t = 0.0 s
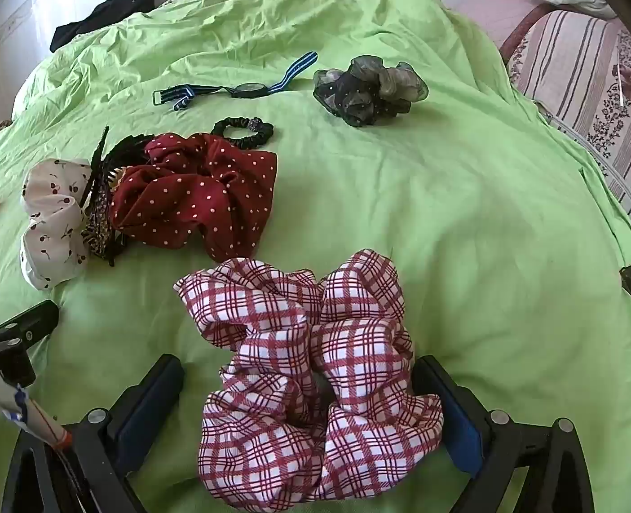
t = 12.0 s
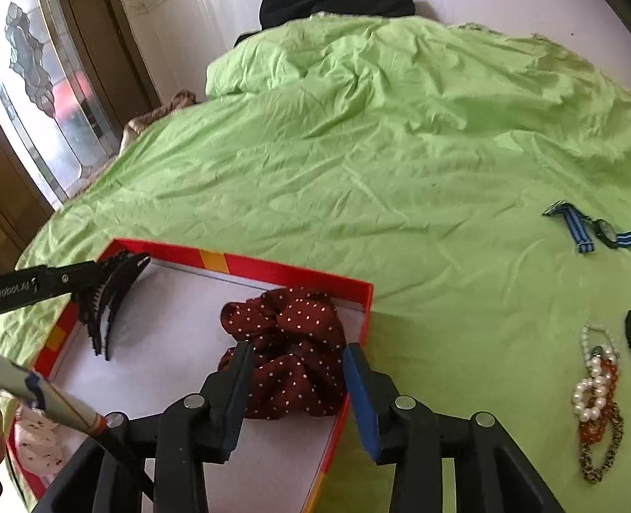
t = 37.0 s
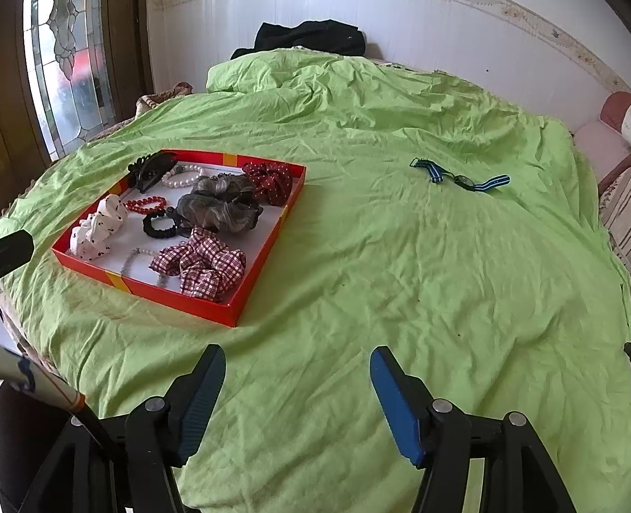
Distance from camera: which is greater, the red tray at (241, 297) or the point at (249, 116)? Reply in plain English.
Of the red tray at (241, 297) and the point at (249, 116), the one sitting further away is the point at (249, 116).
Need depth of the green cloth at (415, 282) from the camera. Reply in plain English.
The green cloth at (415, 282) appears at a camera distance of 11.2in.
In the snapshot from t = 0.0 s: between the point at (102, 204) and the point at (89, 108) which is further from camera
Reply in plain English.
Seen from the camera, of the point at (102, 204) and the point at (89, 108) the further one is the point at (89, 108).
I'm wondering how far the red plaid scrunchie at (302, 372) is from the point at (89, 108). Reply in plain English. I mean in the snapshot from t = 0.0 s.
Between the point at (89, 108) and the red plaid scrunchie at (302, 372), the distance is 22.5in.
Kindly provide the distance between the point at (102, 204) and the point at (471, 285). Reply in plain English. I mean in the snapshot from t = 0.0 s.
The straight-line distance between the point at (102, 204) and the point at (471, 285) is 7.6in.
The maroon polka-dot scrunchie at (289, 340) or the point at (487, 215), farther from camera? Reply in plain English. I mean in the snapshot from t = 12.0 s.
Between the maroon polka-dot scrunchie at (289, 340) and the point at (487, 215), the object deeper in the scene is the point at (487, 215).
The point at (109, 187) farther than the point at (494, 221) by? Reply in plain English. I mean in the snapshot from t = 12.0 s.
The point at (109, 187) is farther from the camera than the point at (494, 221) by 6.5in.
